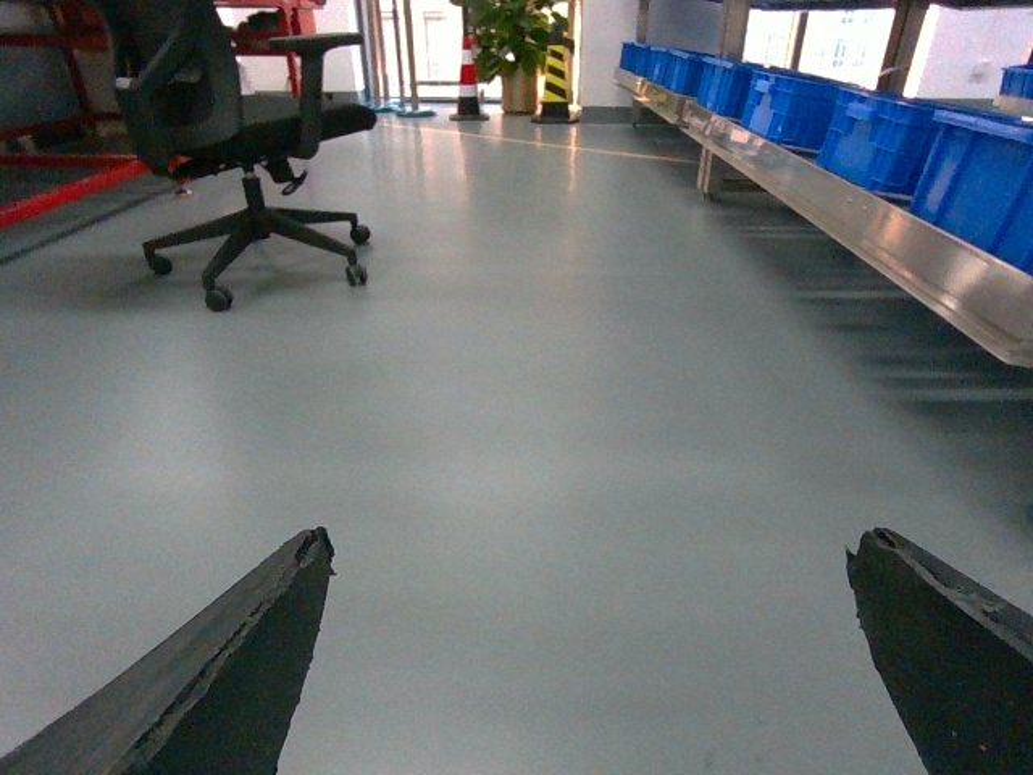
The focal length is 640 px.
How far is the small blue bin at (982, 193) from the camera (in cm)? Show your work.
True size ≈ 18.1 cm
Edge pixels: (970, 242), (1003, 116)
Size in pixels = sqrt((1003 - 970)^2 + (242 - 116)^2) = 130 px
Depth = focal length * true size / size in pixels = 640 * 18.1 / 130 = 89.1 cm
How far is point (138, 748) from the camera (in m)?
0.06
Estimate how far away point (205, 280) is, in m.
1.60
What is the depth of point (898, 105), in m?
1.16
